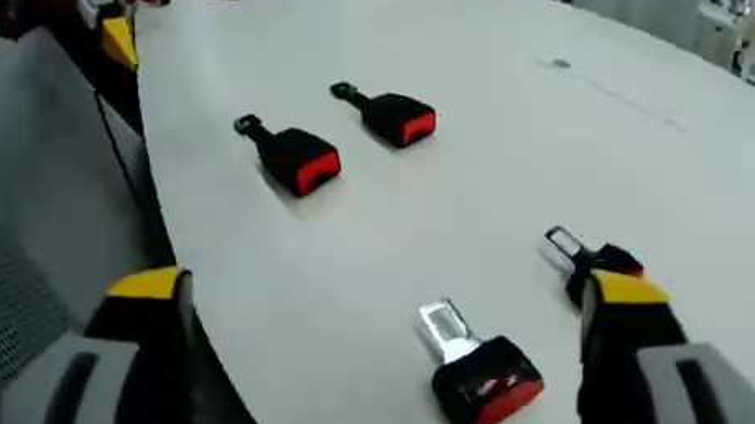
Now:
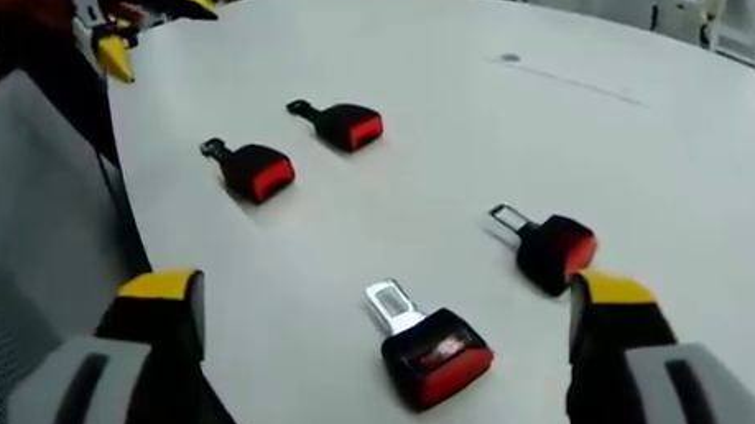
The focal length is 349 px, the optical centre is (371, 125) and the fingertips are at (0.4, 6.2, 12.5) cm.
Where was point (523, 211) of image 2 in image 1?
[577, 235]
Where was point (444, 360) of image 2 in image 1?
[500, 391]
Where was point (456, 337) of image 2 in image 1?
[513, 368]
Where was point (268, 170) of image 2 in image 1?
[315, 161]
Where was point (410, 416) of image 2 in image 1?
out of view
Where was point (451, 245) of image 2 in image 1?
[504, 265]
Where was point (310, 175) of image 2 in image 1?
[356, 168]
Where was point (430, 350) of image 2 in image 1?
[486, 381]
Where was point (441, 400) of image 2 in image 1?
out of view
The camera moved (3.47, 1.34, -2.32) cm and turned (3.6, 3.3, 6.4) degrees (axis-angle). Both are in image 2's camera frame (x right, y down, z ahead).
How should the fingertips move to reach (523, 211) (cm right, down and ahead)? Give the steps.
Same point in image 1: (577, 235)
Lens distortion: too large to triangulate
Depth by eye ≈ 26.7 cm
Right of the camera ≈ 12.8 cm
Down from the camera ≈ 7.2 cm
Offset = (right, down, depth) − fingertips = (12.8, 7.2, 26.7) − (0.4, 6.2, 12.5) = (12.4, 1.0, 14.2) cm
Would the fingertips close on that exact spot? no
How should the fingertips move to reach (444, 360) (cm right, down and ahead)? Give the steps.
Same point in image 1: (500, 391)
Lens distortion: too large to triangulate
Depth by eye ≈ 14.4 cm
Right of the camera ≈ 3.7 cm
Down from the camera ≈ 11.9 cm
Offset = (right, down, depth) − fingertips = (3.7, 11.9, 14.4) − (0.4, 6.2, 12.5) = (3.3, 5.7, 1.9) cm
Would the fingertips close on that exact spot? no
